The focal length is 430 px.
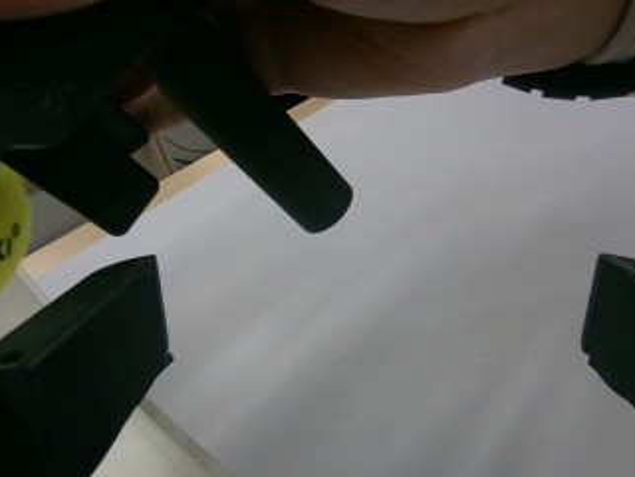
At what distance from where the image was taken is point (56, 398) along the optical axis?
0.067 m

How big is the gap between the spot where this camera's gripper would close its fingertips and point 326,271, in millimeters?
210

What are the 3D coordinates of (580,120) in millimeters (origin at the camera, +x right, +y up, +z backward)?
(284, 128, -448)

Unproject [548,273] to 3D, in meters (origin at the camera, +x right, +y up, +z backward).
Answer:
(0.154, -0.023, -0.278)

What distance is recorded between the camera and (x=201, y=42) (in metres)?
0.099

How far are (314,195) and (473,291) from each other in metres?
0.178

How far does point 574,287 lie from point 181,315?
0.266 meters

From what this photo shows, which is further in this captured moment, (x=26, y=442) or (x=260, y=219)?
(x=260, y=219)

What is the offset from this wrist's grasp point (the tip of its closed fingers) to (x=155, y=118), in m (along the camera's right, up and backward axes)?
(-0.063, 0.042, -0.016)

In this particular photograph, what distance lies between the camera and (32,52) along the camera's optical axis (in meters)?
0.063

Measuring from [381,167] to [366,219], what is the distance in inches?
3.65

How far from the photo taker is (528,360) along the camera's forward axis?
229mm

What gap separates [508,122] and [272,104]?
0.435m

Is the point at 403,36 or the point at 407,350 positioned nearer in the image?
the point at 403,36

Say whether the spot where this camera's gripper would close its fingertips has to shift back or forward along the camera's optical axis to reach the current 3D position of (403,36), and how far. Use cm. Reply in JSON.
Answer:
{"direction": "back", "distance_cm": 1.9}

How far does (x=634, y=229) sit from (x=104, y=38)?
1.139 ft

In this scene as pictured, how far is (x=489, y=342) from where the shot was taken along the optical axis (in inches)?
9.57

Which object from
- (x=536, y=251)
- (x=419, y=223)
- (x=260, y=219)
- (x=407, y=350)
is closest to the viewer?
(x=407, y=350)

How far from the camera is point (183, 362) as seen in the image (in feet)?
0.906

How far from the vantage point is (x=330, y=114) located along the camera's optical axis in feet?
1.944

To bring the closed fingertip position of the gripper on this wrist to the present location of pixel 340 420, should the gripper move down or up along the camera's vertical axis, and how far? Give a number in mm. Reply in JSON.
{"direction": "down", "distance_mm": 88}

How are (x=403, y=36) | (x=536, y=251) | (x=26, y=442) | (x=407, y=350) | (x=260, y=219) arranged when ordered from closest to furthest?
(x=26, y=442) → (x=403, y=36) → (x=407, y=350) → (x=536, y=251) → (x=260, y=219)

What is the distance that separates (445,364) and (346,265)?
11.1cm

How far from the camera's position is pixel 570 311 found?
25.0 centimetres

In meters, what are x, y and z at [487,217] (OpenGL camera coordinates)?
(0.137, 0.017, -0.339)

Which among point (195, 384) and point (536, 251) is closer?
point (195, 384)

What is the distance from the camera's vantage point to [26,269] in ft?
1.487
